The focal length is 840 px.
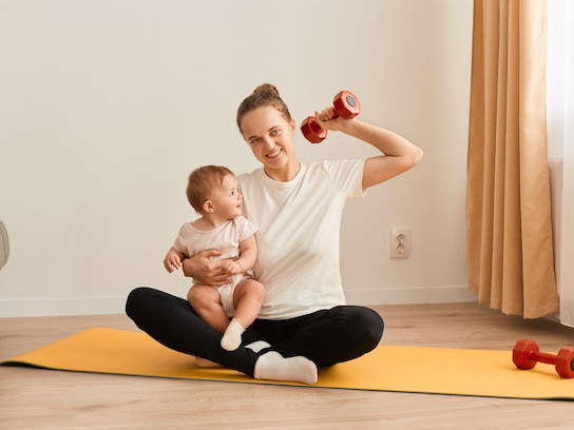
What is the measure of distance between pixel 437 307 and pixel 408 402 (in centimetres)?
153

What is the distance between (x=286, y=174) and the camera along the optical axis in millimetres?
2319

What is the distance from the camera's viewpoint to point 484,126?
3277mm

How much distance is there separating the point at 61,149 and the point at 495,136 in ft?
5.42

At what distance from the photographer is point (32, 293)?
3253 mm

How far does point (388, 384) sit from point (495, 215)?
3.72 feet

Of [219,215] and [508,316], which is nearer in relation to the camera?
[219,215]

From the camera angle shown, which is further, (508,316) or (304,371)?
(508,316)

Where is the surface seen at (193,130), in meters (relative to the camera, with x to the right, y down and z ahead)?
(-0.37, -0.34, 3.34)

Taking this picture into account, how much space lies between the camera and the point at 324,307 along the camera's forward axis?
2257mm

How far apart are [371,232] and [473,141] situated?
1.83 feet

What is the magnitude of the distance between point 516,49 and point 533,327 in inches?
38.8

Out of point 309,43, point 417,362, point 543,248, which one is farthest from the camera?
point 309,43

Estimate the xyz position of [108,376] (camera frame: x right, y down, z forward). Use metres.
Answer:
(-0.48, 0.43, 2.24)

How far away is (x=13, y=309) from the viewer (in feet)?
10.6

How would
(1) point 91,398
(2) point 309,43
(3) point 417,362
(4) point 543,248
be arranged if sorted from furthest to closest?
(2) point 309,43 > (4) point 543,248 > (3) point 417,362 > (1) point 91,398

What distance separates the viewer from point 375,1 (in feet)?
11.4

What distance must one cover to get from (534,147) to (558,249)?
1.18 ft

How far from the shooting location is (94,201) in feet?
10.8

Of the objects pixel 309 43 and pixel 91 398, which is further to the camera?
pixel 309 43

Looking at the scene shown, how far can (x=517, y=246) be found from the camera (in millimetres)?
2994

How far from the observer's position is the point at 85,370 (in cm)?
228

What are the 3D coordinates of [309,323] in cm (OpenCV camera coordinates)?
(6, 28, 222)
